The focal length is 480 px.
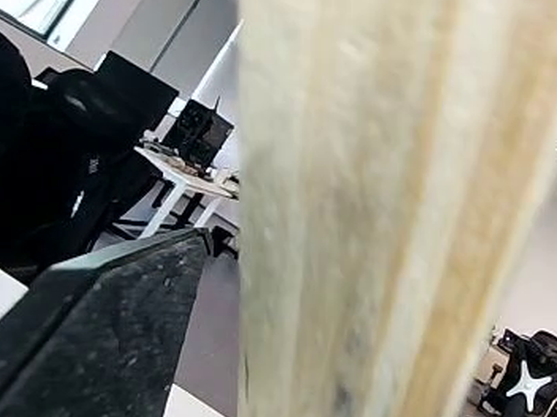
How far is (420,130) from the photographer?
0.196 feet

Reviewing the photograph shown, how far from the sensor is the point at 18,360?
0.060m

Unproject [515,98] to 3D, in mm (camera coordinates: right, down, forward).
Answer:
(31, -14, 58)

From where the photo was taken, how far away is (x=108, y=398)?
0.235 feet

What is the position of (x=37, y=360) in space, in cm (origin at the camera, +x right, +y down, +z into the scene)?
(-2.6, 1.7, 6.1)

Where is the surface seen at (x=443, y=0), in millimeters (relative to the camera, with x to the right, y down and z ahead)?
(20, -25, 55)

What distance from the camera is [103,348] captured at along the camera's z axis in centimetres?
7.2

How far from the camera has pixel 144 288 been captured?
83 millimetres

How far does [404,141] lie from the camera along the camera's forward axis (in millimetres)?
61

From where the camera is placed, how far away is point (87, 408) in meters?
0.068

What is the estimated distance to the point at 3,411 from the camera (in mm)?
55

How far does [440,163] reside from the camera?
0.200ft
